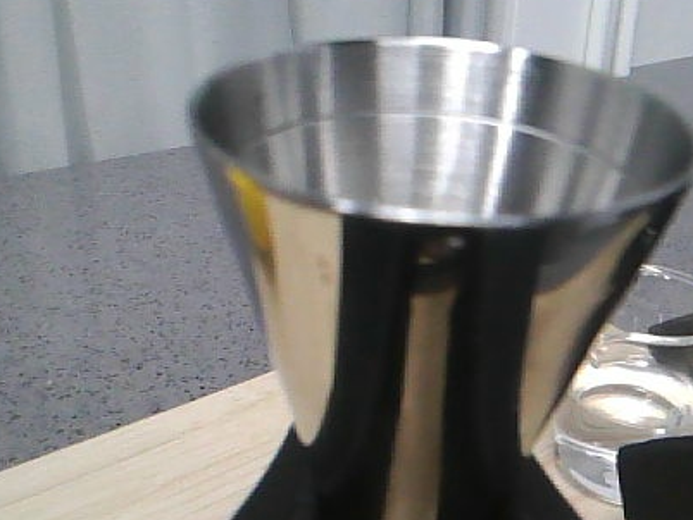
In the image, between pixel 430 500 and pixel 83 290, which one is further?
pixel 83 290

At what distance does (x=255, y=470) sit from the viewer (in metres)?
0.278

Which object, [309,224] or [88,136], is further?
[88,136]

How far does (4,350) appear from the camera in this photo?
0.378 meters

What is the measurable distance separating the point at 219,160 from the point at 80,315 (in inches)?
13.95

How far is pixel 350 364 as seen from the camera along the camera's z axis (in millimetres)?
71

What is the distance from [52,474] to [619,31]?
2.535 ft

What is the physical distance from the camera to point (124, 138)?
25.27 inches

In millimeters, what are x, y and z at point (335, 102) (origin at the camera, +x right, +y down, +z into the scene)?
(-1, -19, 102)

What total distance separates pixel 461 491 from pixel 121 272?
1.274ft

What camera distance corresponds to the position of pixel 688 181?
2.92 inches

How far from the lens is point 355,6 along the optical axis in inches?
27.59

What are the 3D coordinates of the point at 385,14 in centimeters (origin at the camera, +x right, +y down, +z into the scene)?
(3.3, -20.7, 71.2)

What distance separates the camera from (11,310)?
40.9 centimetres

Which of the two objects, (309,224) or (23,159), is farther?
(23,159)

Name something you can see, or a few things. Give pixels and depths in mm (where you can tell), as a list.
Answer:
- beaker (643,398)
- jigger (440,297): 63 mm

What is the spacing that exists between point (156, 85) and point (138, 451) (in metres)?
0.405

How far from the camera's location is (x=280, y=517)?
0.081 m
